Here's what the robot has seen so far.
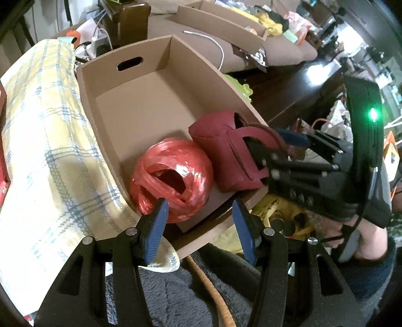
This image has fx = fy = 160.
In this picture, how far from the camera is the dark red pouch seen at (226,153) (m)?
0.186 m
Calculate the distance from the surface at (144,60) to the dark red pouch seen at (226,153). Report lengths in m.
0.320 m
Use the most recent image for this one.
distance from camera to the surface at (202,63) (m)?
0.263 m
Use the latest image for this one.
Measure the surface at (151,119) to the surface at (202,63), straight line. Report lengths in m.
0.161 m
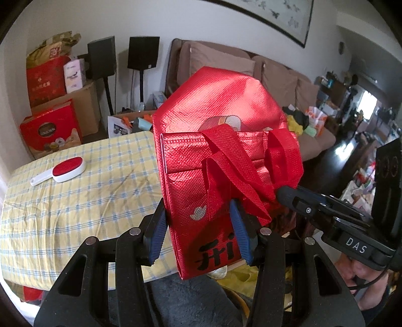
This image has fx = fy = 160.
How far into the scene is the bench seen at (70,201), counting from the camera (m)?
0.251 m
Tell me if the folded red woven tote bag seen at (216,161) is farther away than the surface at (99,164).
no
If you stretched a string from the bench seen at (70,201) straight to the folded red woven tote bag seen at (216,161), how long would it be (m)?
0.349 m
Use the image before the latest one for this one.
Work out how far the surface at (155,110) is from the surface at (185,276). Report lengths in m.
0.326 m
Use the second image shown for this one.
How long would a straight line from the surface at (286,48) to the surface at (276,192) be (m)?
1.955 m
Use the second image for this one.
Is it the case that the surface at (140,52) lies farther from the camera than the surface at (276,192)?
yes
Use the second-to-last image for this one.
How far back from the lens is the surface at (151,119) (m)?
0.315 m
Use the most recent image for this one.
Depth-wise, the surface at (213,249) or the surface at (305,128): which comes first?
the surface at (213,249)
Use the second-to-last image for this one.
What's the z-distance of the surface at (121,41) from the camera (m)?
0.268 m
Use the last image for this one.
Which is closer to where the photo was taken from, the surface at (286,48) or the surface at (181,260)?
the surface at (181,260)
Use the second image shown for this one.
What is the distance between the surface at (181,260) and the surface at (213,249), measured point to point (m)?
0.028 m
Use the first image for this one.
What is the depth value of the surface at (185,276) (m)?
0.183 m
